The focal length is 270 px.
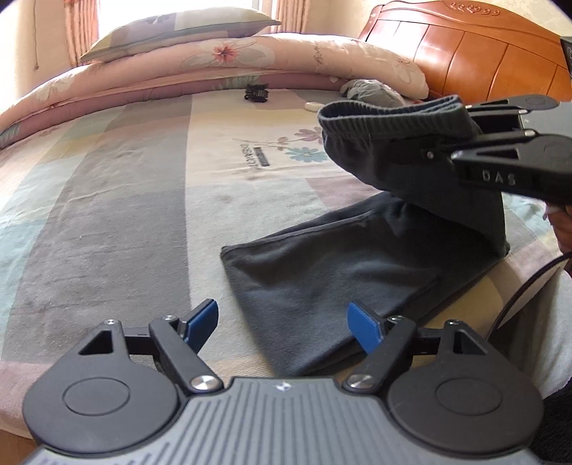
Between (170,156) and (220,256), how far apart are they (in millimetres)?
273

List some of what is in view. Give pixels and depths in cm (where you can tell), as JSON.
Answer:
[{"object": "bed", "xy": [125, 200], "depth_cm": 32.3}, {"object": "wooden headboard", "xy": [483, 57]}]

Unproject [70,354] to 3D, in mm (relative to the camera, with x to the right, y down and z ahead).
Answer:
(-69, 37, 60)

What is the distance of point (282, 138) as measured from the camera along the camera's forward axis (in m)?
0.50

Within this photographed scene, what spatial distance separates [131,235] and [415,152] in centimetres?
29.8

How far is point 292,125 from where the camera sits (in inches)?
22.26

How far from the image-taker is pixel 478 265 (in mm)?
257

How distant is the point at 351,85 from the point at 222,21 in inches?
20.42

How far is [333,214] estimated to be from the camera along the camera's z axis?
0.30m

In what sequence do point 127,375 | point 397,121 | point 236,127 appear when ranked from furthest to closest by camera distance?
point 236,127
point 397,121
point 127,375

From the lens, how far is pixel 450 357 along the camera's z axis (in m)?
0.07

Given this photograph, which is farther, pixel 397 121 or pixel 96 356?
pixel 397 121

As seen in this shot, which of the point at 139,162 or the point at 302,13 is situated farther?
the point at 302,13

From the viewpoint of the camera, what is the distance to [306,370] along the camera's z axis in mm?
176

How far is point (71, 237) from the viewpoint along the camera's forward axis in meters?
0.27

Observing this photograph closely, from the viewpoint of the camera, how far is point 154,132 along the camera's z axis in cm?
50.7

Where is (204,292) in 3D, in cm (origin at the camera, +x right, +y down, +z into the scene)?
(-7.2, 4.6, 23.3)

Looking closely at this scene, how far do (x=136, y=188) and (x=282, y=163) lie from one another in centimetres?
23.3
